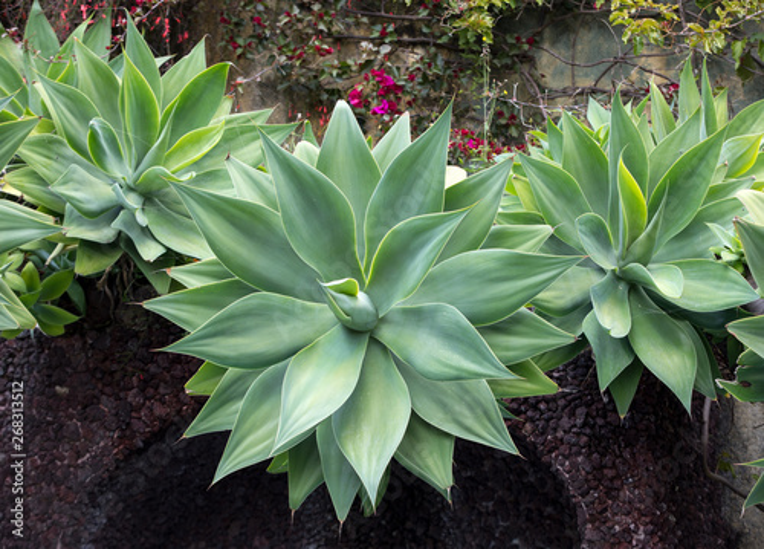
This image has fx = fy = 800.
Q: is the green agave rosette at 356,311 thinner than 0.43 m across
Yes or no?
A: No.
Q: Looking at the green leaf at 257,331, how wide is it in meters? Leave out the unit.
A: 0.16
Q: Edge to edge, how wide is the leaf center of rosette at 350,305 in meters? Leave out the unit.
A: 0.08
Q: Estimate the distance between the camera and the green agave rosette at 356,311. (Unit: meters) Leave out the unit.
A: 1.79
